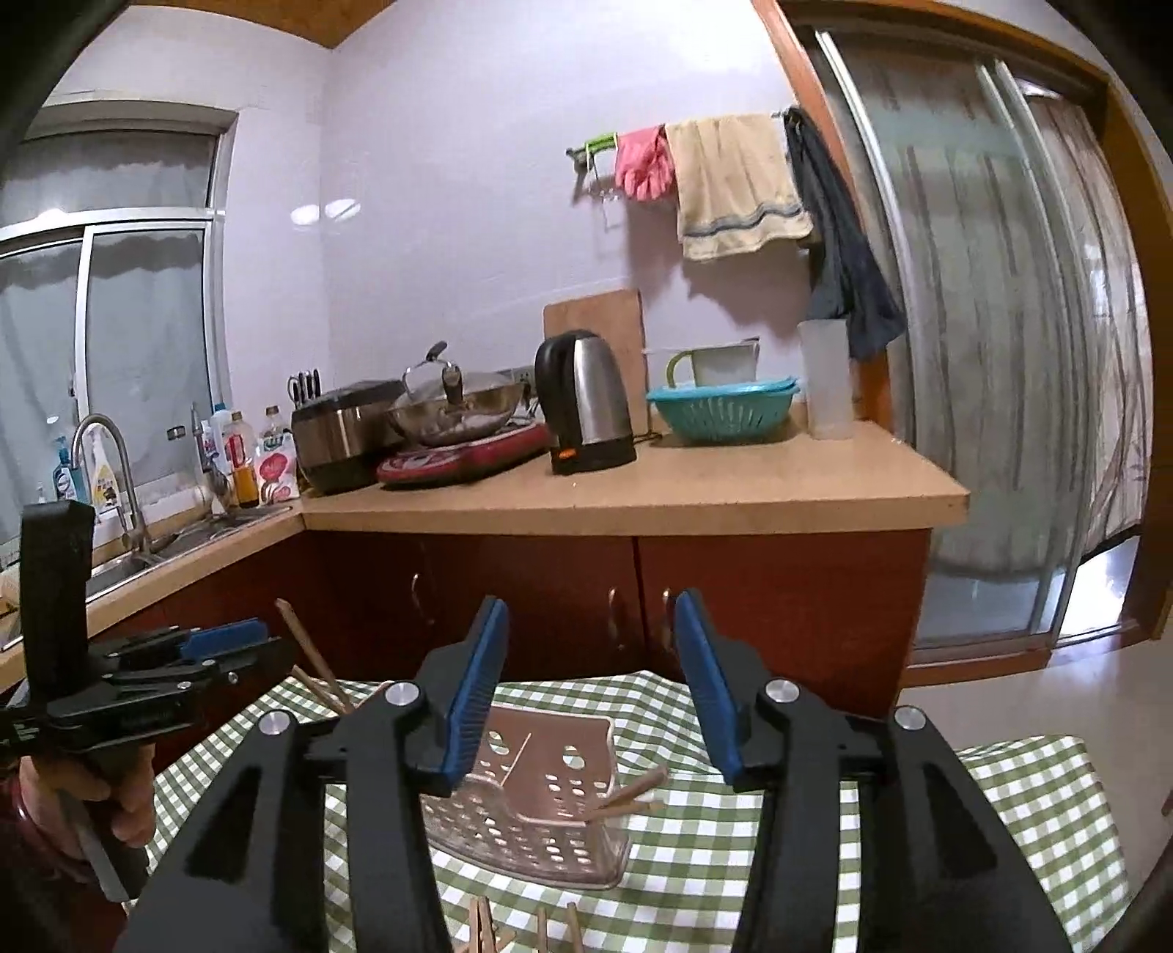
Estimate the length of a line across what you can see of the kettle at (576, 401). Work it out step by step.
Real span ≈ 13.8 cm
Edges: (543, 409), (624, 391)
Span in the image = √((624 − 543)² + (409 − 391)²) = 83 px
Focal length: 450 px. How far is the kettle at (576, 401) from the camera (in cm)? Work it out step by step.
Distance from the camera = focal length × real span / span in the image = 450 × 13.8 / 83 = 74.8 cm
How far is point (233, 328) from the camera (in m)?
1.055
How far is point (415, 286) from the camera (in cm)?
120.8
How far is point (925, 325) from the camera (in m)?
0.936
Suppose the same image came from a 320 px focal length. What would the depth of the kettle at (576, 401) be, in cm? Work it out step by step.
Distance from the camera = focal length × real span / span in the image = 320 × 13.8 / 83 = 53.2 cm
